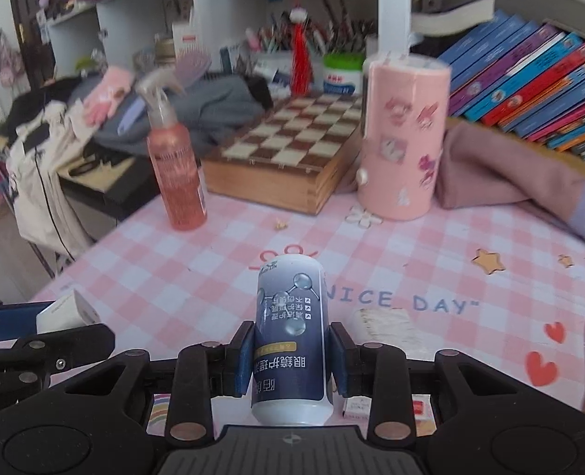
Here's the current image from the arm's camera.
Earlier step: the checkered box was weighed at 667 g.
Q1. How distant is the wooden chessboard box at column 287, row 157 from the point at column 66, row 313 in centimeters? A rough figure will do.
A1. 29cm

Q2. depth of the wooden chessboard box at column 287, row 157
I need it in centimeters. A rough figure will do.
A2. 38cm

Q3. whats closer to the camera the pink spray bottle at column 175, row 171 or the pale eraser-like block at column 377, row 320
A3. the pale eraser-like block

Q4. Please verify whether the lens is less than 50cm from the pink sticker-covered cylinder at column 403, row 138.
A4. yep

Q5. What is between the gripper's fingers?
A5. A dark blue bottle with a white cap

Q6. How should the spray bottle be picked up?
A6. Grip its body, avoiding the trigger

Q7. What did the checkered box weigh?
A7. 667 g

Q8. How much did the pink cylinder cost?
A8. I can't tell its price from the photo.

